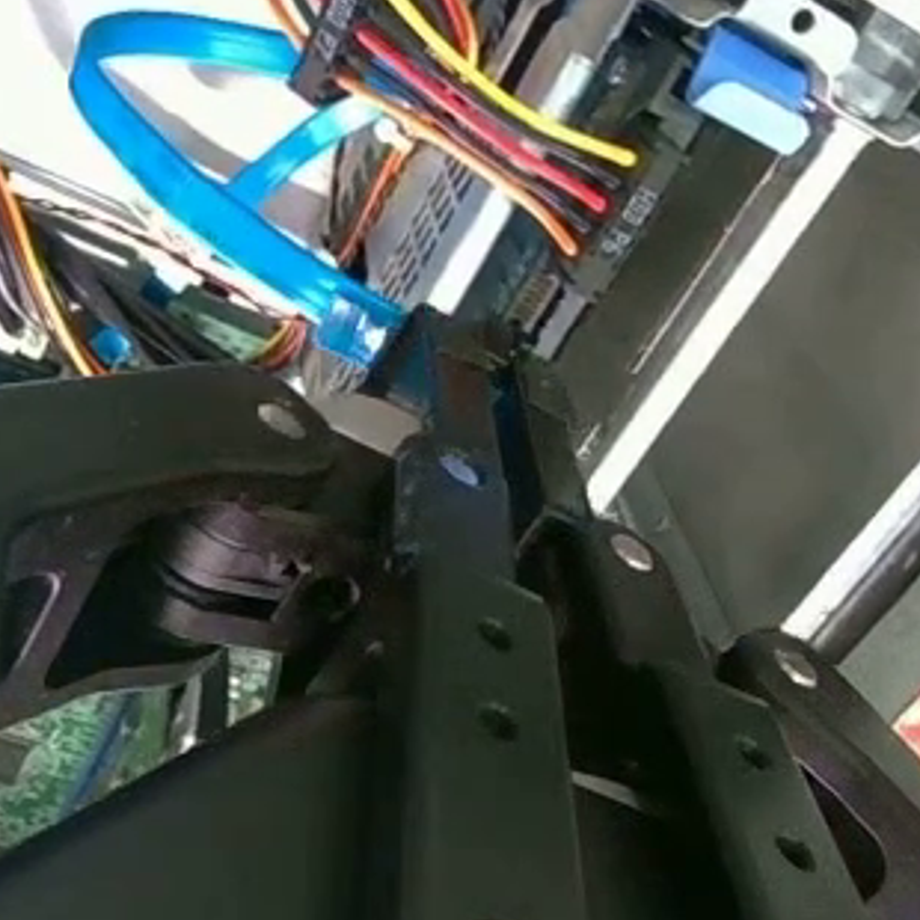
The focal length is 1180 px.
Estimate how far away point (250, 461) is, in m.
0.104
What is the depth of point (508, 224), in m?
0.184
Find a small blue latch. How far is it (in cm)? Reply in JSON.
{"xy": [746, 84], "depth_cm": 15.9}
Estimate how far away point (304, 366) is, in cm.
27.5
